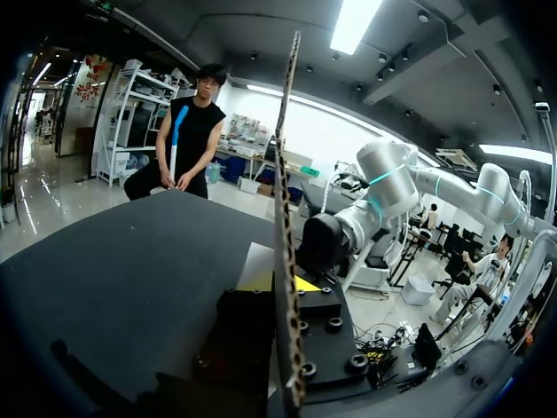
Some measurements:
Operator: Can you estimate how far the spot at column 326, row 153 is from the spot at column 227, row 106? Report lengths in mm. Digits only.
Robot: 3102
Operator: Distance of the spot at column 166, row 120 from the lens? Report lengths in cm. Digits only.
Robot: 105.9
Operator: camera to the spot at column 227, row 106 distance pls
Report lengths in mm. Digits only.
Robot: 4621
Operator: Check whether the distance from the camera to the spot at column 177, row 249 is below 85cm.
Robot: yes
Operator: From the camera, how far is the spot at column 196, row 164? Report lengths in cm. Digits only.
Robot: 117.3
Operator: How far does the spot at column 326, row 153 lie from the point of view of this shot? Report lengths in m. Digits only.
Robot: 4.664
